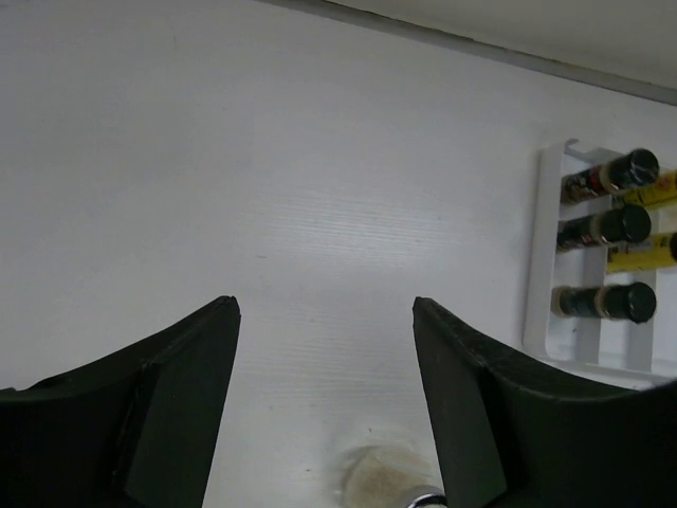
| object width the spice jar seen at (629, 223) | 3cm |
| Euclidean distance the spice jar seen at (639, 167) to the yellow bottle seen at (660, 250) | 9cm |
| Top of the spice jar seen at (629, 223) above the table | 11cm |
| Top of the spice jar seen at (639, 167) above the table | 11cm |
